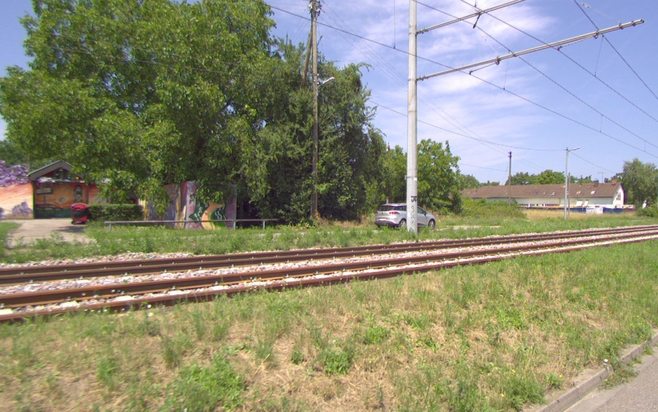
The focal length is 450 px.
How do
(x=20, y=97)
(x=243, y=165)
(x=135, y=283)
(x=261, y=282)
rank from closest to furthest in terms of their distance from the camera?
(x=135, y=283) → (x=261, y=282) → (x=243, y=165) → (x=20, y=97)

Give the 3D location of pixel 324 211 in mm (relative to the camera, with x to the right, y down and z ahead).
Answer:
(-186, 301, 24438)

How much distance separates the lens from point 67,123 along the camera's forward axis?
2165 centimetres

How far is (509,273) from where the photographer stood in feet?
20.9

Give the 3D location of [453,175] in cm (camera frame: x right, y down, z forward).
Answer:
(1336, -312, 4747)

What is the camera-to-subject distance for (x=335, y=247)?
489 inches

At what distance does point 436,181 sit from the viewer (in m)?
46.5

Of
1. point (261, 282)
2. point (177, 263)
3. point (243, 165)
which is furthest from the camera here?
point (243, 165)

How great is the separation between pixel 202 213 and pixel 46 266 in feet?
47.2

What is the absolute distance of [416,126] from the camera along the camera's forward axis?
1675cm

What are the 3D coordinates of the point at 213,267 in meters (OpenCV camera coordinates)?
(-2.18, 1.12, 8.62)

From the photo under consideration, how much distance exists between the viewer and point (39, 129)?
71.1ft

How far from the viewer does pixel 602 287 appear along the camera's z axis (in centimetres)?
654

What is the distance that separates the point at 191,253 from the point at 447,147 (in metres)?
42.8

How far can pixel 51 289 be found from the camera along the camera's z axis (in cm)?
623

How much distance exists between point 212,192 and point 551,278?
18596mm

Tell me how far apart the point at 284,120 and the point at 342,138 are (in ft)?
11.8

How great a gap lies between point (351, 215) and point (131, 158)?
463 inches

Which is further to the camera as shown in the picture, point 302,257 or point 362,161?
point 362,161

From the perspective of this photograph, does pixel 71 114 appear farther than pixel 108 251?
Yes

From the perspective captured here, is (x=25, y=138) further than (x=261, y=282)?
Yes

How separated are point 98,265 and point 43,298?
3.37 metres

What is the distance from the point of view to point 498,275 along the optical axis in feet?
19.5
